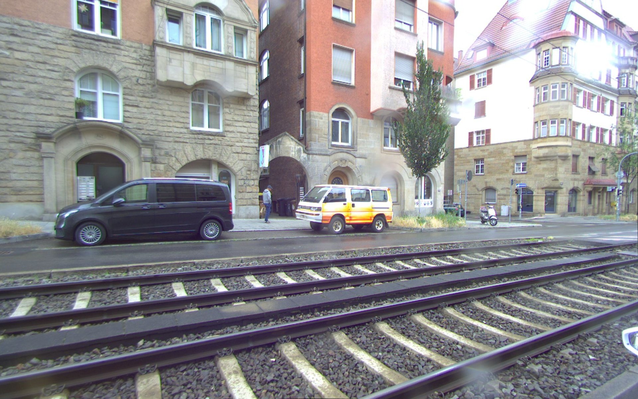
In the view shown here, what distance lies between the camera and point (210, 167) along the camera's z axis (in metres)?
15.3

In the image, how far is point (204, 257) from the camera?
10.4 m

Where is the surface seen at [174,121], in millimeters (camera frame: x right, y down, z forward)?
(-6404, -3348, 14238)

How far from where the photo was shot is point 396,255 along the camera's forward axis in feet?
27.9

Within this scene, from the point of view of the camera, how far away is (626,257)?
29.2 ft

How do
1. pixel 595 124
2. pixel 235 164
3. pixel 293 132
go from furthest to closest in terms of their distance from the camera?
pixel 595 124
pixel 293 132
pixel 235 164

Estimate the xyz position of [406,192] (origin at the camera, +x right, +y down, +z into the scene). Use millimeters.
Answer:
(5628, -587, 21623)

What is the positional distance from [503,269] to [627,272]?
3432 mm

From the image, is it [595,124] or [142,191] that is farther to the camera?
[595,124]

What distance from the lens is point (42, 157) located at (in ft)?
39.0

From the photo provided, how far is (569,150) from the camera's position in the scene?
1300 inches

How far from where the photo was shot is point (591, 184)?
35912 millimetres

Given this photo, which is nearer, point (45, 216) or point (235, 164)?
point (45, 216)

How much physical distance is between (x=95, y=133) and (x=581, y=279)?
52.6ft

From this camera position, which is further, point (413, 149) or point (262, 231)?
point (413, 149)

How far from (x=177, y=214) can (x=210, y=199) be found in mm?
1075

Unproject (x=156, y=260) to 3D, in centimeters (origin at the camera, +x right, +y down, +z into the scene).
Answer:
(-490, 166, 974)

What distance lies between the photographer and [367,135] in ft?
64.6

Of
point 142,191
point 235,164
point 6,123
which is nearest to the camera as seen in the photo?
point 142,191

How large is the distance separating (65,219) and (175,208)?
2685 millimetres

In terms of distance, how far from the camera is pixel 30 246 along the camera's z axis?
838cm

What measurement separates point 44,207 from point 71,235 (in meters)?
4.55

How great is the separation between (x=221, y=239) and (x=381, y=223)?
23.6 feet
